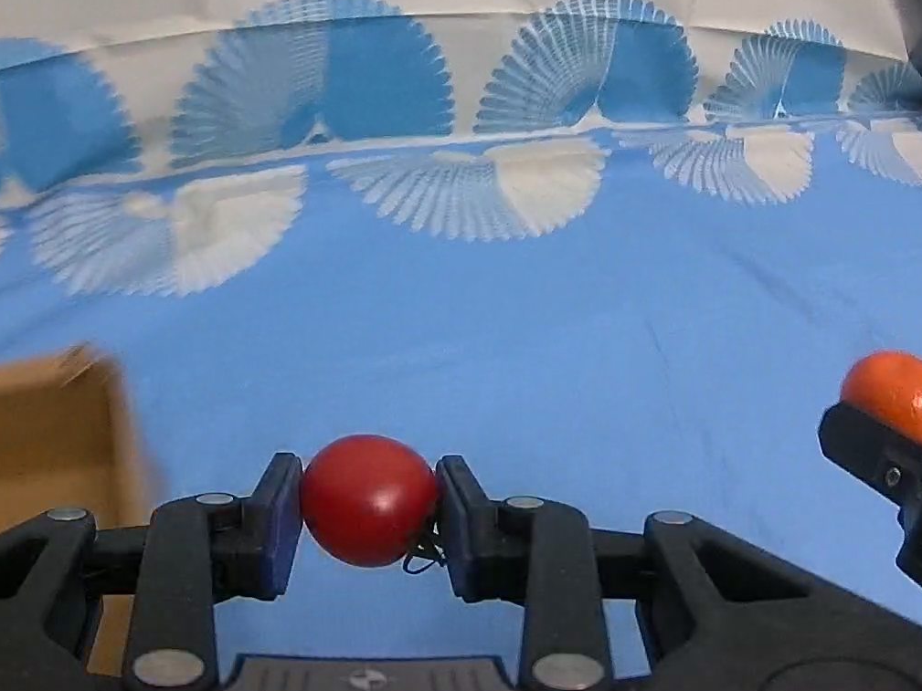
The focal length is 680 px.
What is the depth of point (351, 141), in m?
0.645
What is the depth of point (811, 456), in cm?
42.5
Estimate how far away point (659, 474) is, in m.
0.426
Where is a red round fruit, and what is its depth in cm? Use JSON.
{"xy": [368, 494], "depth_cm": 13.5}
